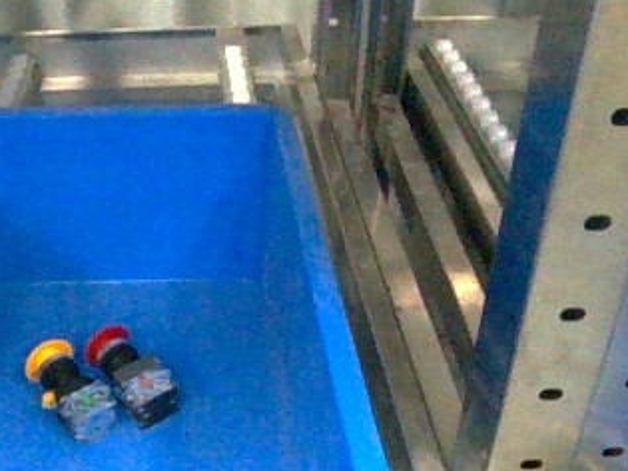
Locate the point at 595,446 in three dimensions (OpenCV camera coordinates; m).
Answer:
(0.147, 0.112, 0.430)

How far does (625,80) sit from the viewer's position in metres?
0.313

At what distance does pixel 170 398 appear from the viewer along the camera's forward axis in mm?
571

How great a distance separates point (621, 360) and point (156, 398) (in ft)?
1.023

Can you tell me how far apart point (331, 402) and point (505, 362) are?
88mm

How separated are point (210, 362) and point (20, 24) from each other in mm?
666

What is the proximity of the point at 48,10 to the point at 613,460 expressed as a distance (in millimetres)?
922

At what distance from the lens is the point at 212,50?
42.56 inches

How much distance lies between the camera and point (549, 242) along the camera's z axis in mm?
348

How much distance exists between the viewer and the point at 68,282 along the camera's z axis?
27.70 inches

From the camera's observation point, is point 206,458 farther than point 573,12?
Yes

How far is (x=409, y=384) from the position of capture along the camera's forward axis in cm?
60.5

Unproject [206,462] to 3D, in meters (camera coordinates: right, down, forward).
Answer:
(-0.075, 0.159, 0.543)

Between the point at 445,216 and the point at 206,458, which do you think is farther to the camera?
the point at 445,216

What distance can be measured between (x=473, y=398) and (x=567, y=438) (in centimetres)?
5.2

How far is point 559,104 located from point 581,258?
7.0 cm

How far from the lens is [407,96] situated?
101.9 cm

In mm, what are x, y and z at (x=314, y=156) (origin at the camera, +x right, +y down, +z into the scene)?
(-3, -86, 917)

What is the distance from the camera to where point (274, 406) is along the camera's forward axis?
59.4 centimetres

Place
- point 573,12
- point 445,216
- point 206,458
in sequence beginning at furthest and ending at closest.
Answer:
point 445,216 → point 206,458 → point 573,12

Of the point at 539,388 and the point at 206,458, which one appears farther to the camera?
the point at 206,458

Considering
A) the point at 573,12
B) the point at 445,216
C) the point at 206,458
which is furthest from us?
the point at 445,216

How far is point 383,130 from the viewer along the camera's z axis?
96.1 centimetres
